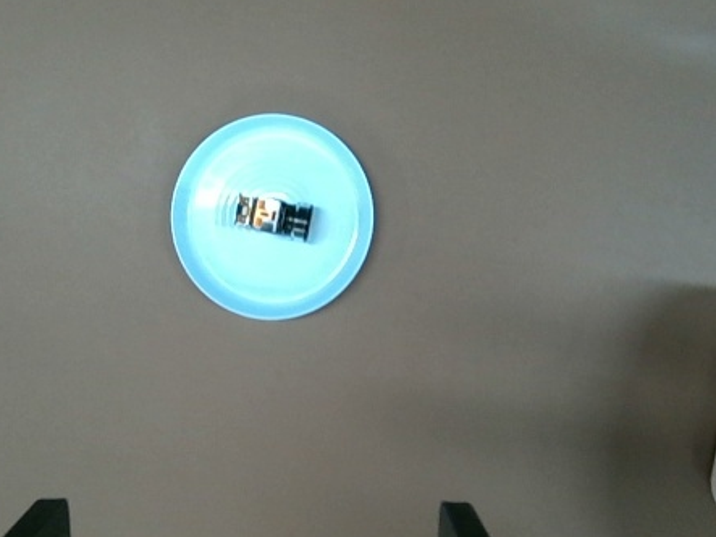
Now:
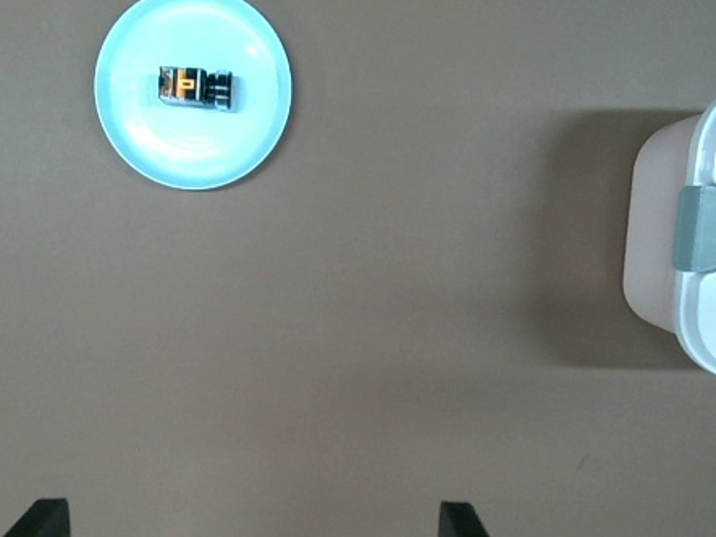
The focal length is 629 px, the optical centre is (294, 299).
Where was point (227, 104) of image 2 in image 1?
[303, 237]
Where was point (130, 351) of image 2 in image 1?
[172, 470]
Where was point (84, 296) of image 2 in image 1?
[134, 408]
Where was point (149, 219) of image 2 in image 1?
[209, 339]
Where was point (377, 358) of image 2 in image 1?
[428, 515]
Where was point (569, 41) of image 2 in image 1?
[678, 210]
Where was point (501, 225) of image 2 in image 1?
[581, 394]
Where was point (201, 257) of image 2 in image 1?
[257, 385]
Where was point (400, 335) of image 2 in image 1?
[455, 494]
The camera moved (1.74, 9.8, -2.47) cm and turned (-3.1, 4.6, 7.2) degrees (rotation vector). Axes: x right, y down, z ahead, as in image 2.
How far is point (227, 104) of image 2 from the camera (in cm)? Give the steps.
In image 1: (303, 237)
Lens distortion: small
With the camera's turn undone = (303, 237) rotated by (3.1, -4.6, -7.2) degrees = (242, 205)
Disparity in y = 205 - 104 = 101 px
Pixels from centre = 205 - 299 = -94 px
Depth = (focal length * move down - pixels from centre * move ahead) / disparity = (629 * 9.8 - (-94) * (-2.47)) / 101 = (6164.2 - 232.18) / 101 = 5932.02 / 101 = 58.7 cm
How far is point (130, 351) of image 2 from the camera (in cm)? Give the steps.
In image 1: (172, 470)
Lens distortion: small
With the camera's turn undone = (172, 470) rotated by (3.1, -4.6, -7.2) degrees = (141, 454)
Disparity in y = 454 - 351 = 103 px
Pixels from centre = 454 - 299 = 155 px
Depth = (focal length * move down - pixels from centre * move ahead) / disparity = (629 * 9.8 - 155 * (-2.47)) / 103 = (6164.2 - (-382.85)) / 103 = 6547.05 / 103 = 63.6 cm
